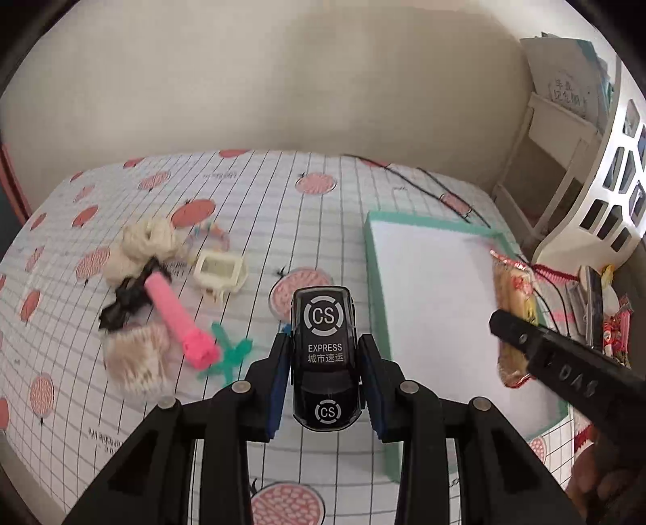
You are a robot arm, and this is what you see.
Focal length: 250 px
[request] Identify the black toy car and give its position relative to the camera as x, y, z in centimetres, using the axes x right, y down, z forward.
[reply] (0.2, 3.2, 9.9)
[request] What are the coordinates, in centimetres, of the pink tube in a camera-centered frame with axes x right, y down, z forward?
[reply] (-12.7, 4.0, 19.1)
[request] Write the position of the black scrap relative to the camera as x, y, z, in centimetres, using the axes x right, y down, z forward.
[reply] (-20.6, 2.6, 20.1)
